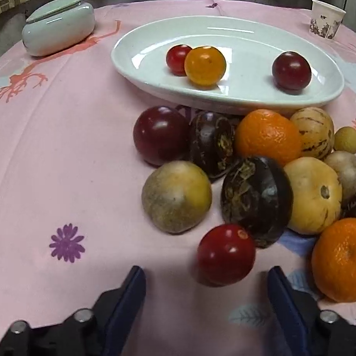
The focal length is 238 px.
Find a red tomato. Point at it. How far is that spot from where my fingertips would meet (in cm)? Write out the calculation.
Where the fingertips would meet: pixel (204, 269), depth ≈ 13.1 cm
Red tomato: pixel (227, 255), depth ≈ 10.5 cm
Forward = object depth − fingertip depth = 10.5 − 13.1 = -2.6 cm
Right of the fingertips ≈ 1.0 cm
Down from the fingertips ≈ -1.4 cm
Distance = √(forward² + right² + down²) = √((-2.6)² + 1.0² + (-1.4)²) = 3.1 cm
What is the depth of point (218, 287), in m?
0.123
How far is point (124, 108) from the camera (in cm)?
19.0
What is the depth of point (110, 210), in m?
0.142
